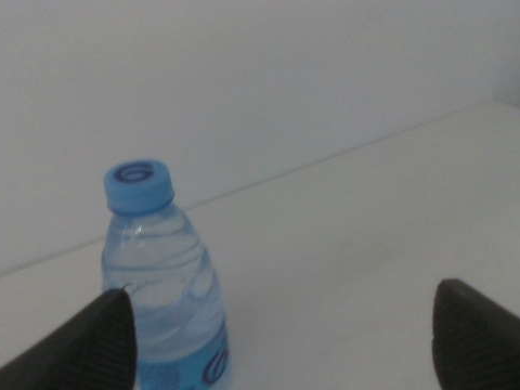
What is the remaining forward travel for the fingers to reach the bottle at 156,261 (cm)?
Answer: 11.7 centimeters
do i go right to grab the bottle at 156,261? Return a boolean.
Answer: false
